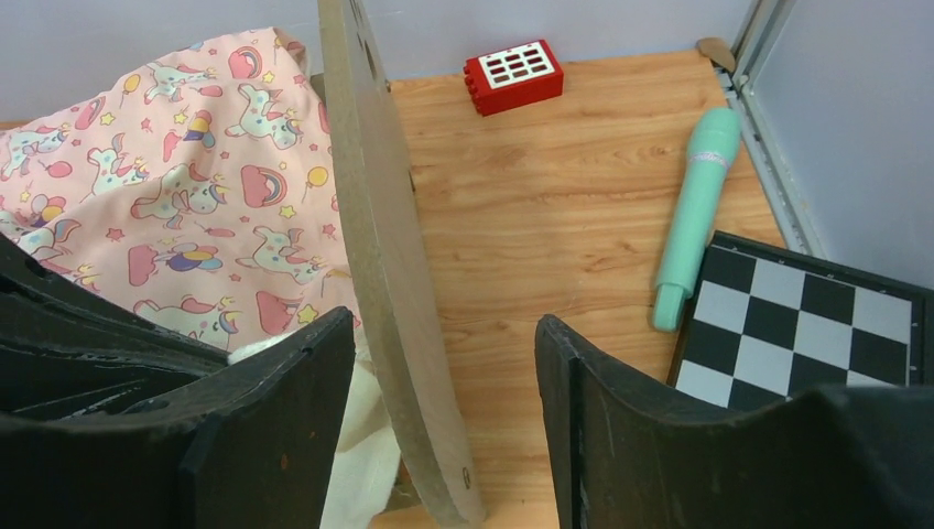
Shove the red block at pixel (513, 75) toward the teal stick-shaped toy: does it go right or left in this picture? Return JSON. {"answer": "right"}
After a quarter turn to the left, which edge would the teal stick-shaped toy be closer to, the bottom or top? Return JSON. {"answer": "top"}
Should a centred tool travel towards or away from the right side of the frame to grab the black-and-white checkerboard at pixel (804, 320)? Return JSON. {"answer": "towards"}
